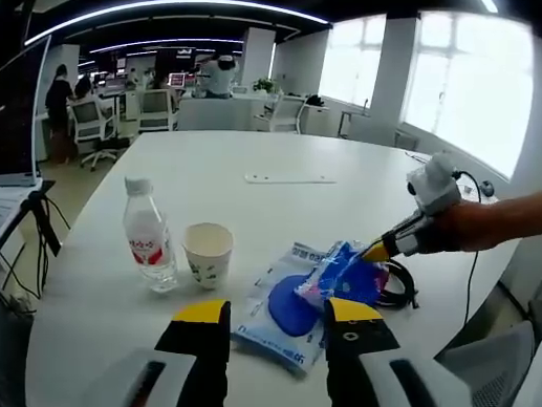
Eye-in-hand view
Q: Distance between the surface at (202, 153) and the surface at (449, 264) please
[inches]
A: Best guess: 33.2 inches.
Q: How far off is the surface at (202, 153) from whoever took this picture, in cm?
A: About 76.9 centimeters from the camera.
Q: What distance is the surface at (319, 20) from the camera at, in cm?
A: Roughly 343.2 centimeters from the viewpoint.
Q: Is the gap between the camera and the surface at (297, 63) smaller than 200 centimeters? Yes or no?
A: no
